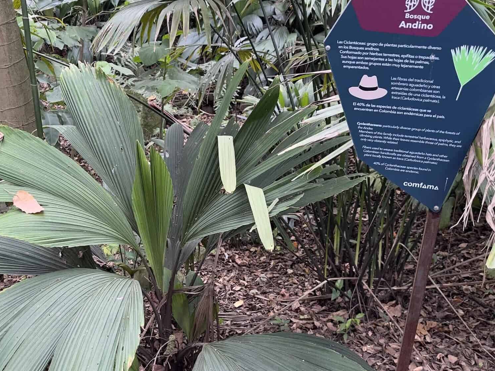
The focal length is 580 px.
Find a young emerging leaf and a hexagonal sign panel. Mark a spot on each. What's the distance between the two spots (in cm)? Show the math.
Young emerging leaf: pixel (153, 206), depth ≈ 155.3 cm
Hexagonal sign panel: pixel (415, 79), depth ≈ 115.9 cm
Offset in the image plane ≈ 61.1 cm
Depth offset = 155.3 − 115.9 = 39.4 cm
Total distance = √(offset in the image plane² + depth offset²) = √(61.1² + 39.4²) = 72.7 cm
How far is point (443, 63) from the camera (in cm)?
113.2
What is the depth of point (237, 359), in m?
1.586
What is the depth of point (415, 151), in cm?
121.8
